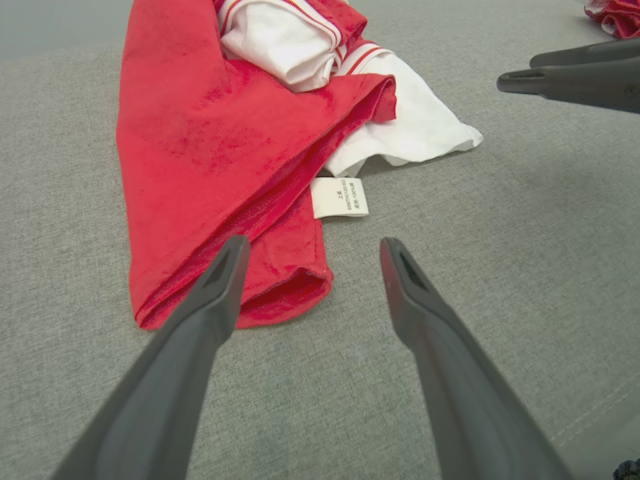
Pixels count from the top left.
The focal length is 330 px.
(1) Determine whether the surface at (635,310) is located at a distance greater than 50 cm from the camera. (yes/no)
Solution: No
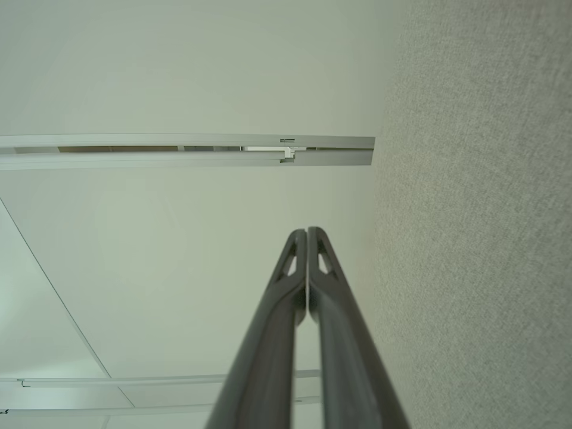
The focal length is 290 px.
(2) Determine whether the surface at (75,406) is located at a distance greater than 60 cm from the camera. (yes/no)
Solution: Yes
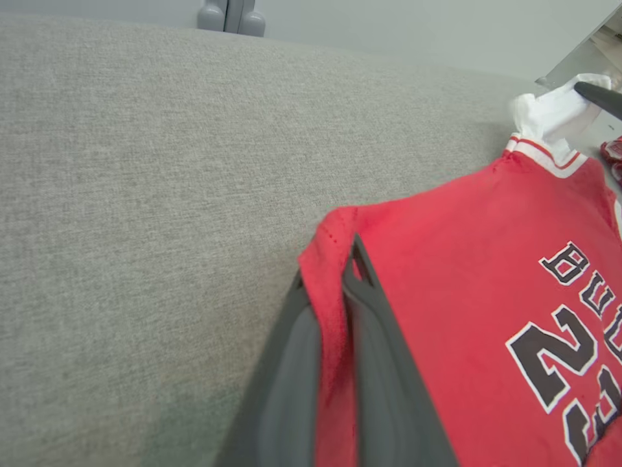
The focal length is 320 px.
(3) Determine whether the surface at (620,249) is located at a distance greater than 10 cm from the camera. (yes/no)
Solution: Yes
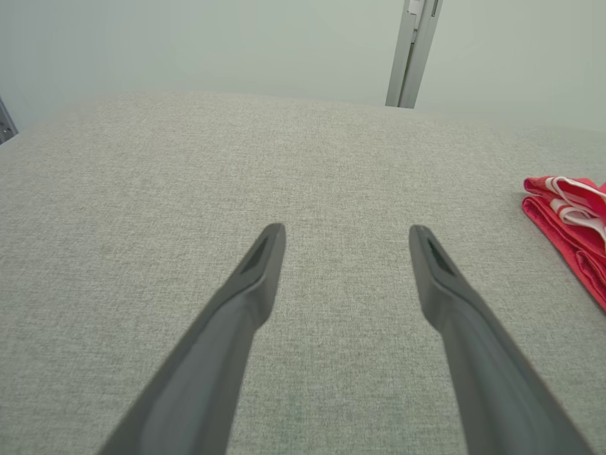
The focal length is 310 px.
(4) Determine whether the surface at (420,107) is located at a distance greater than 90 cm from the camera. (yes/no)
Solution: No
